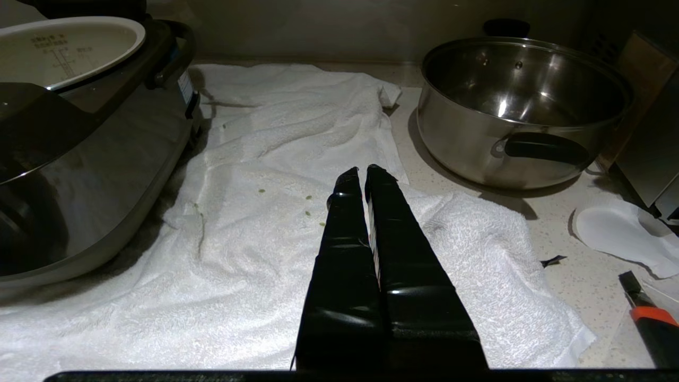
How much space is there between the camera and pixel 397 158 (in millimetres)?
473

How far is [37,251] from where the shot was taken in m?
0.28

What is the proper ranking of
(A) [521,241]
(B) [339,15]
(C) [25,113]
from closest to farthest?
(C) [25,113]
(A) [521,241]
(B) [339,15]

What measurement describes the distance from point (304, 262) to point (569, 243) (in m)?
0.29

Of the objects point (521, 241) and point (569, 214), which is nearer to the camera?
point (521, 241)

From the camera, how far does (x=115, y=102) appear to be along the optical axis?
0.30m

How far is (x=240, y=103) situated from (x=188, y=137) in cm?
15.0

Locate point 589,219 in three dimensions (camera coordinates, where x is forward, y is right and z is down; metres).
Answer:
(0.397, 0.288, 0.026)

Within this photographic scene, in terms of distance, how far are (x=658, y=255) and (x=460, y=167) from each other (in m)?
0.22

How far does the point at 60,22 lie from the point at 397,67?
0.50m

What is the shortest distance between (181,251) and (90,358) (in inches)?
4.51

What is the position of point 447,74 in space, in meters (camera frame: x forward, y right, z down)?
(0.500, 0.155, -0.180)

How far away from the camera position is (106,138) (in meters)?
0.29

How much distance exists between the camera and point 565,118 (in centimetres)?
47.2

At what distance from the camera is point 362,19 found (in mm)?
593

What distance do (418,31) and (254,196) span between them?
41.3cm

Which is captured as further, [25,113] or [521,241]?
[521,241]

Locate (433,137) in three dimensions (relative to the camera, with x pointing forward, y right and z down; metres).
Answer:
(0.437, 0.116, -0.076)

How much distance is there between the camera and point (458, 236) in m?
0.28

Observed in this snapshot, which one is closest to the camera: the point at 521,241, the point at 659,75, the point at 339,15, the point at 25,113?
the point at 25,113

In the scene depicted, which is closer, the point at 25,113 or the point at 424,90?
the point at 25,113

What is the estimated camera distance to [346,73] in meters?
0.60

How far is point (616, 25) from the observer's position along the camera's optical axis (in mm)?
456
